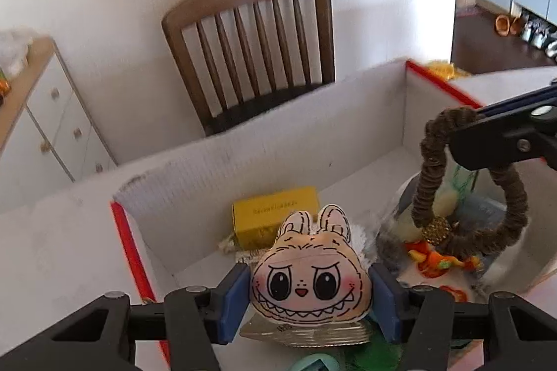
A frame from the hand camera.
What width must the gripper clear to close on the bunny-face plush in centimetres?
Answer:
4.1
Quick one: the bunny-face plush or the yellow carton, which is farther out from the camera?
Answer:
yellow carton
